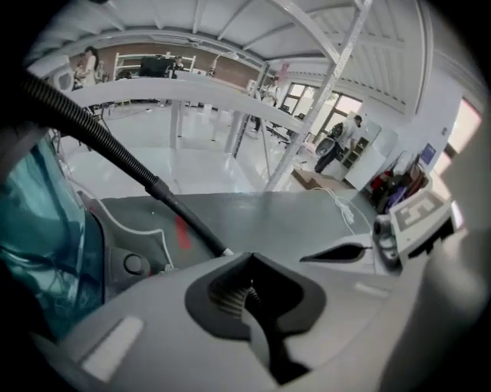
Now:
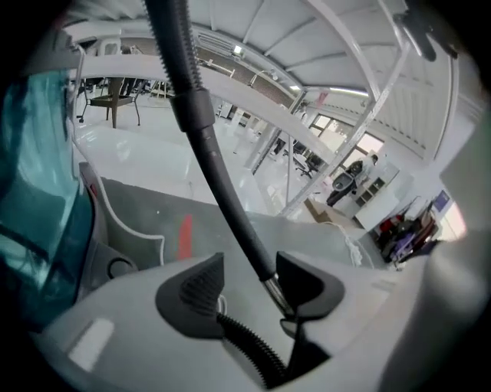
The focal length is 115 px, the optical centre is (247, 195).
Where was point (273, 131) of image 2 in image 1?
[244, 114]
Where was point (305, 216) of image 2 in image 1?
[294, 186]
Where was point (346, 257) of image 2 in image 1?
[338, 218]
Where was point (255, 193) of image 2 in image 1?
[240, 174]
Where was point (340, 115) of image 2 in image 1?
[314, 81]
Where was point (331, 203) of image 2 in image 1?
[319, 169]
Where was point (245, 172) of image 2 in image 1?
[227, 157]
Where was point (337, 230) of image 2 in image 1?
[326, 194]
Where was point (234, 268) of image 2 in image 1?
[229, 242]
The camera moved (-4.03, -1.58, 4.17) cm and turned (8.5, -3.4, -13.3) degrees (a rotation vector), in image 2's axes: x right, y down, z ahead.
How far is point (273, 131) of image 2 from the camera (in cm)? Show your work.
Match in image 1: (244, 114)
Lens distortion: too large to triangulate
Depth ≈ 85.1 cm
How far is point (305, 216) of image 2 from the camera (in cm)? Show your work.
Match in image 1: (294, 186)
Lens distortion: small
With the camera's turn undone = (294, 186) rotated by (-8.5, 3.4, 13.3) degrees = (301, 215)
Parallax in x = 301 - 305 = -4 px, too small to triangulate
Depth ≈ 142.9 cm
